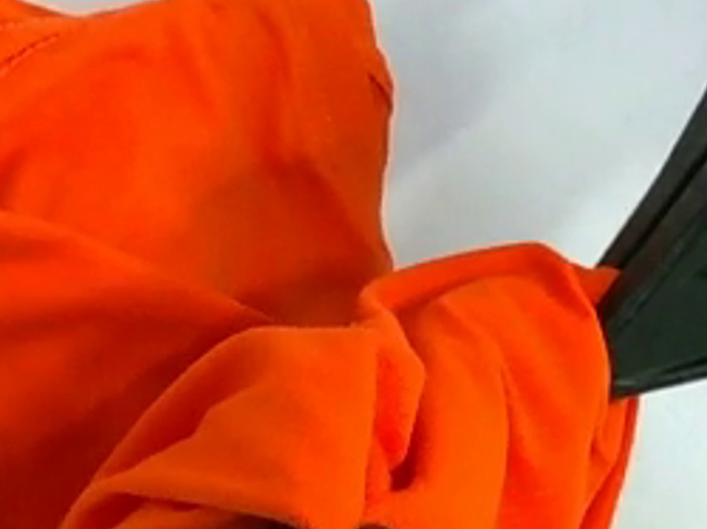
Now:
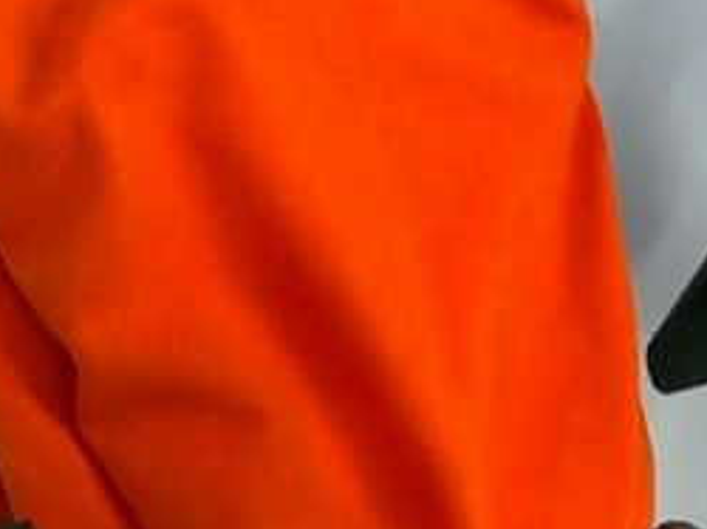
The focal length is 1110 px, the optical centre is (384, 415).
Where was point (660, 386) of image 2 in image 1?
hidden
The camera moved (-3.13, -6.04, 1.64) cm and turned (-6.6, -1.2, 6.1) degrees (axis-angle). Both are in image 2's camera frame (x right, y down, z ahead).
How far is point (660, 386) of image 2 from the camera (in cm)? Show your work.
Same point in image 1: hidden, so can't triangulate
Depth by eye: about 28.8 cm
